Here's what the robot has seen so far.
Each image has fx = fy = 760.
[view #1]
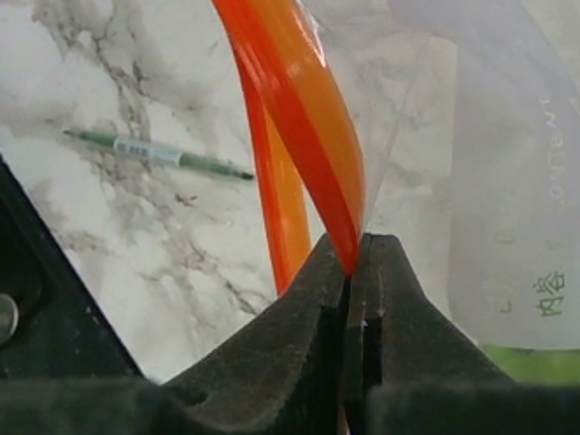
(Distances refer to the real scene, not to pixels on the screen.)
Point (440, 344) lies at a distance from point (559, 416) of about 5.7 centimetres.
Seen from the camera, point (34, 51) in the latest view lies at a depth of 50.3 centimetres.
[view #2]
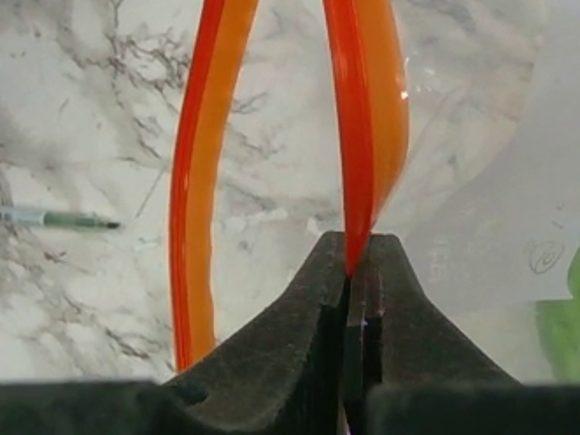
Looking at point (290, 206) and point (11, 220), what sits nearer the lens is point (290, 206).
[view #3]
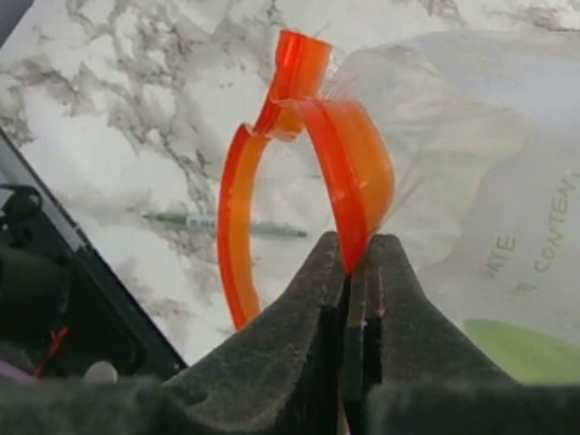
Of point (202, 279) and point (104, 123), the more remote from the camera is point (104, 123).
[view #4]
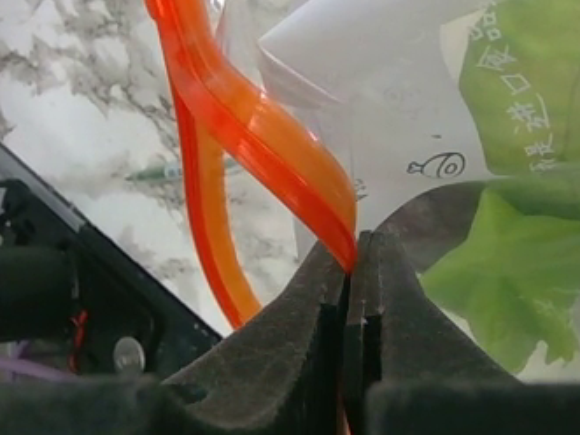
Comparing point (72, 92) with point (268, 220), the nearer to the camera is point (268, 220).
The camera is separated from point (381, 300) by 10.5 centimetres.
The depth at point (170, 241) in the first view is 42.1 centimetres.
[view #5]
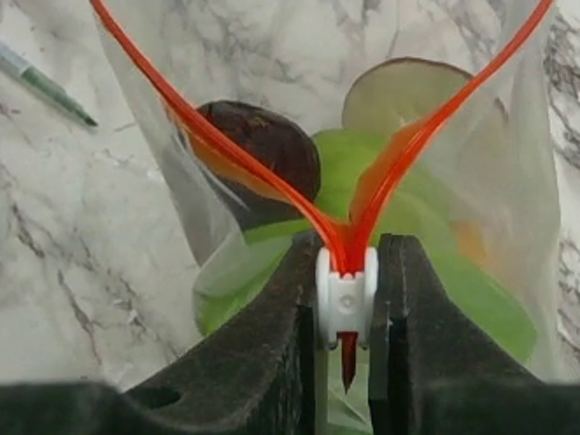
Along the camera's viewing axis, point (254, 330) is 9.7 centimetres out.
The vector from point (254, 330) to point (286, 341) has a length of 0.6 centimetres.
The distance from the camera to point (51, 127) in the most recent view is 39.9 centimetres.
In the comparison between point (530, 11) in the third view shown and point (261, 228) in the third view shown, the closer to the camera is point (530, 11) in the third view shown.
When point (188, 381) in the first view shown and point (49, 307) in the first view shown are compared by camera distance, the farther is point (49, 307) in the first view shown.
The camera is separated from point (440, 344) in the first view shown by 8.9 centimetres.
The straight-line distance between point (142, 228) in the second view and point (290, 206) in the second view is 8.6 centimetres.
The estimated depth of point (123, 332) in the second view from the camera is 41.8 centimetres.
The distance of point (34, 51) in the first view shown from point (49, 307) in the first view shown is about 16.7 centimetres.
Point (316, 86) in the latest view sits 43.3 centimetres from the camera.
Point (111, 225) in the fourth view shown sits 52.2 centimetres from the camera.
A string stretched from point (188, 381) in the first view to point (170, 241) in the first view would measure 34.4 centimetres.
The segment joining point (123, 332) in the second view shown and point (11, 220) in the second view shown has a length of 9.7 centimetres.
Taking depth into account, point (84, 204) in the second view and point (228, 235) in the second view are 9.2 centimetres apart.
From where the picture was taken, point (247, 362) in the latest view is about 8.6 centimetres away.
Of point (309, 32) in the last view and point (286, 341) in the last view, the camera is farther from point (309, 32) in the last view.
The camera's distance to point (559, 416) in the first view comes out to 3.3 centimetres.
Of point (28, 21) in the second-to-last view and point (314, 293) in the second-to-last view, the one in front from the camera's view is point (314, 293) in the second-to-last view.
